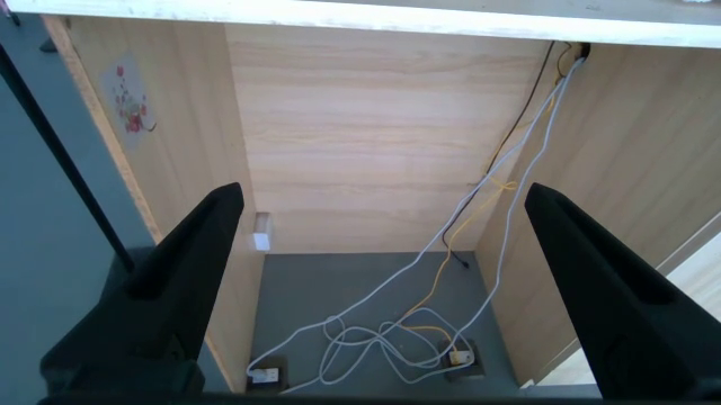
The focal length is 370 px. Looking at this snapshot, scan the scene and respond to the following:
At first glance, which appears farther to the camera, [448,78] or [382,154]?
[382,154]

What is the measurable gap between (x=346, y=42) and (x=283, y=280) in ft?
2.32

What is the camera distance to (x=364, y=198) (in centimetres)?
107.3

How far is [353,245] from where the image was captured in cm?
121.9

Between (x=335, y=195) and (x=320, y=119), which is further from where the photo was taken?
(x=335, y=195)

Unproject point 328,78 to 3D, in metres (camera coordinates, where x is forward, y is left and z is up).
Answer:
(0.806, 0.073, 0.292)

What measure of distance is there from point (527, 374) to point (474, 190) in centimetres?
50.3

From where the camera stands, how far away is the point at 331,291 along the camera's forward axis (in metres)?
1.15

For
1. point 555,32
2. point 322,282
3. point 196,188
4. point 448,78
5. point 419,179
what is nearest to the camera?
point 555,32

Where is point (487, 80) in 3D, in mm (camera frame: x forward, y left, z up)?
(849, -276, 302)

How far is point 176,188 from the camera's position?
477 mm

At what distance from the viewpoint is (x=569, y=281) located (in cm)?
10.9

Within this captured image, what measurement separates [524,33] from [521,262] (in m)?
0.83

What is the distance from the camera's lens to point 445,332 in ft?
3.64

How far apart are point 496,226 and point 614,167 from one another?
0.44 meters

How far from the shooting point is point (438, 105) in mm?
881

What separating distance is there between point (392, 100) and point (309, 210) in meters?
0.40

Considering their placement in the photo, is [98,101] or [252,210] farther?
[252,210]

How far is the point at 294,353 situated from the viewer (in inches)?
40.91

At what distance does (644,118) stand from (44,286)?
62.86 inches

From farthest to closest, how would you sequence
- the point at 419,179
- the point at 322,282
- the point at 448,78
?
the point at 322,282 > the point at 419,179 > the point at 448,78

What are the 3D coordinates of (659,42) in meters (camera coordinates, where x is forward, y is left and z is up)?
(0.310, -0.238, 0.141)

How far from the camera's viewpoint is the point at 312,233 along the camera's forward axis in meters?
1.16
